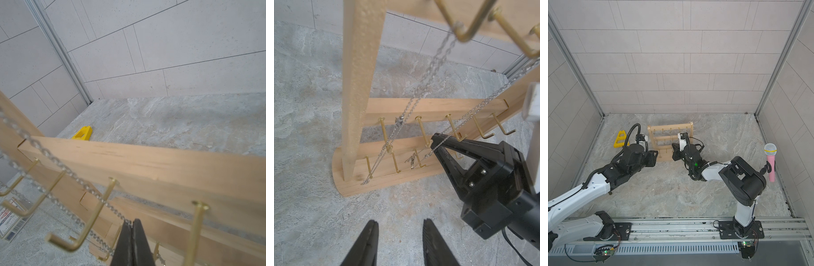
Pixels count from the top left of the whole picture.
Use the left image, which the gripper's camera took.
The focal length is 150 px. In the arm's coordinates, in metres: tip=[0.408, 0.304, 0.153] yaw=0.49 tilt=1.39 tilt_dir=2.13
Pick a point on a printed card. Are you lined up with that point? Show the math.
Printed card: pixel (10, 218)
Spot straight below the gripper: (132, 226)
Offset right in the image ~ -0.329 m
Offset up in the image ~ 0.113 m
Image right, in the arm's axes = (cos(yaw), sin(yaw)) = (cos(0.49), sin(0.49)) = (0.882, 0.471)
Image up, in the arm's axes = (-sin(yaw), cos(yaw)) = (-0.471, 0.882)
Move = offset right * image right + offset up * image up = -0.329 * (0.882, 0.471) + 0.113 * (-0.471, 0.882) = (-0.343, -0.055) m
New position = tip + move = (0.408, 0.304) + (-0.343, -0.055) = (0.065, 0.249) m
Distance to move = sqrt((-0.343)**2 + (-0.055)**2) = 0.347 m
Lined up (within 0.02 m)? 0.347 >= 0.02, so no
